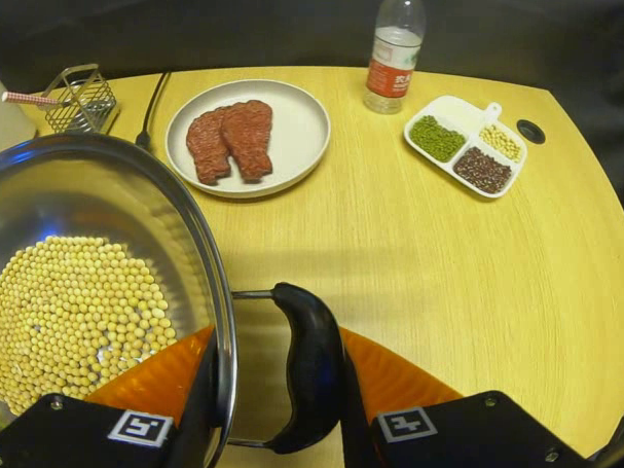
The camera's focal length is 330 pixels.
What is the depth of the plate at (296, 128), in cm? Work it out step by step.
Real span ~ 21.0 cm
Opposite edges: (164, 138), (330, 138)
Apparent span = 330 - 164 = 166 px
Depth = focal length * real span / apparent span = 330 * 21.0 / 166 = 41.7 cm
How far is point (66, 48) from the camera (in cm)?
45.5
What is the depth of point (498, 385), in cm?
20.8
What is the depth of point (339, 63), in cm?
51.4
